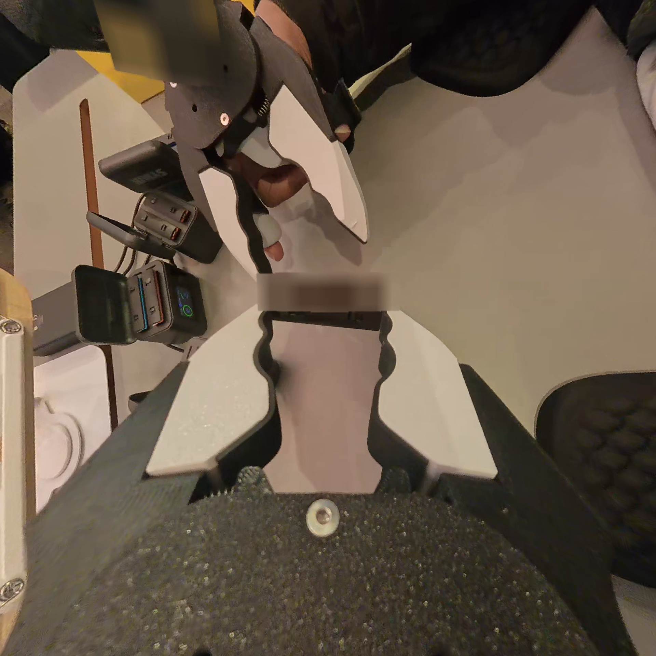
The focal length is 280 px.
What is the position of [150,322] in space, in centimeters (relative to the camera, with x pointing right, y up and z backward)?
(-16.7, 0.6, -25.9)

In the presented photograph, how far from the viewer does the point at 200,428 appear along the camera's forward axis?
68 millimetres

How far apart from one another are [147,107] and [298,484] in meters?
0.530

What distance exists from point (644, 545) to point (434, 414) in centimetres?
21.7

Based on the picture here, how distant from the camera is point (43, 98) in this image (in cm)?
47.4

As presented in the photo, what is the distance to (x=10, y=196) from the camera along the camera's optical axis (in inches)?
66.05

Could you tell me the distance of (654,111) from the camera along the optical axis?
208 mm

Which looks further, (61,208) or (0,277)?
(61,208)

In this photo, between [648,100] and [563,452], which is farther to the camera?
[648,100]

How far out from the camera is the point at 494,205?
0.785 ft

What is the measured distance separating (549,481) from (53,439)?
1.541ft

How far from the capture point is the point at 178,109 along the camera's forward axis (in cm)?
17.3

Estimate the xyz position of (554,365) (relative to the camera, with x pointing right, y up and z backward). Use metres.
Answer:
(0.172, -0.028, -0.209)

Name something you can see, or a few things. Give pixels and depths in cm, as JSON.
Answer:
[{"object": "black battery", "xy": [319, 321], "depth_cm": 14.1}]

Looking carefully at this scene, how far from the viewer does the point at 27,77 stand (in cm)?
50.1

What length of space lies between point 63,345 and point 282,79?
40.0 cm

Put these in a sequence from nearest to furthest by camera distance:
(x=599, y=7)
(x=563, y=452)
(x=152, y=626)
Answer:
1. (x=152, y=626)
2. (x=563, y=452)
3. (x=599, y=7)

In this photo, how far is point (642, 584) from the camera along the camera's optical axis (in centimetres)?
16.6
